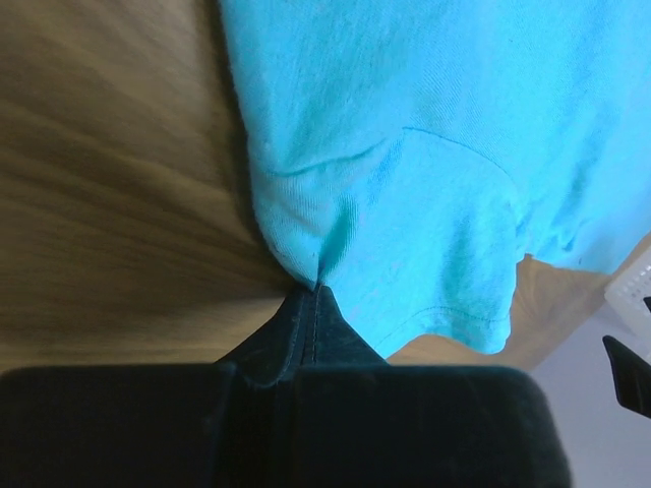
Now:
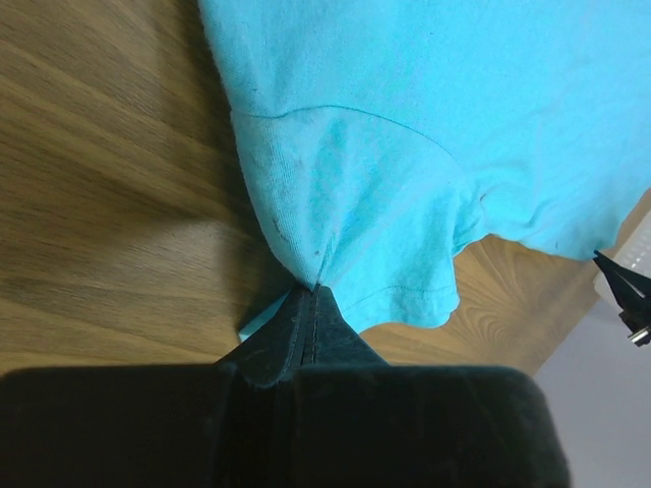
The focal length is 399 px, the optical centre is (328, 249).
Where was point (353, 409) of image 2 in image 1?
on the gripper
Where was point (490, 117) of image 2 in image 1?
[549, 141]
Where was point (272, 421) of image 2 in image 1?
on the gripper
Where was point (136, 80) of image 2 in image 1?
[125, 114]
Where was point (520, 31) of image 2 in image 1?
[605, 43]
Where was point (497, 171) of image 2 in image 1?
[543, 197]
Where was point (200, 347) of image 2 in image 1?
hidden
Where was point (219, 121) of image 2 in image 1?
[234, 159]
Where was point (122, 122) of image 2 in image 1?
[105, 167]
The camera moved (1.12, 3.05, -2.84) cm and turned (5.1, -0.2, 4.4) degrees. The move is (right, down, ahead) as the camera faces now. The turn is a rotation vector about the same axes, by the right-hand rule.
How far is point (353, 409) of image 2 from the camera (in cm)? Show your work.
Match in image 1: it moves with the camera, so can't triangulate
Estimated depth ≈ 3.1 cm
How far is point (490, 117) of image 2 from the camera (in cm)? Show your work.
Match in image 1: (549, 141)
Lens distortion: small
With the camera's turn undone = (549, 141) rotated by (-5.1, 0.2, -4.4) degrees = (539, 162)
Shift in x = 539 − 490 = 49 px
Pixels from centre = 539 − 328 = 211 px
Depth = (focal length × move right − pixels from centre × move ahead) ÷ shift = (399 × 1.12 − 211 × (-2.84)) ÷ 49 = (446.88 − (-599.24)) ÷ 49 = 1046.12 ÷ 49 = 21.3 cm
